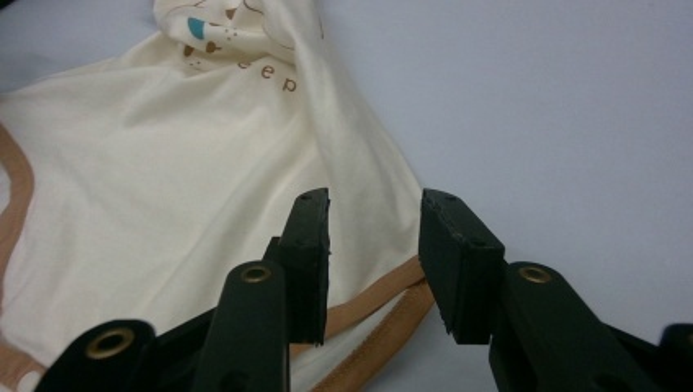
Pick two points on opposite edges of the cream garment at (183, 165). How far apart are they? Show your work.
Real size ≈ 19.1 cm
Endpoints: (35, 196), (379, 125)
Size in pixels = √((379 - 35)² + (196 - 125)²) = 351 px
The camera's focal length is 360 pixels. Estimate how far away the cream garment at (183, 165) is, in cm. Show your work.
Distance = focal length × real size / size in pixels = 360 × 19.1 / 351 = 19.6 cm
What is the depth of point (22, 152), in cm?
20.7
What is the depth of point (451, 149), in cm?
18.3
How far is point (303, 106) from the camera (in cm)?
20.6
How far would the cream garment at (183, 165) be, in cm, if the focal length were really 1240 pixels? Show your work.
Distance = focal length × real size / size in pixels = 1240 × 19.1 / 351 = 67.5 cm
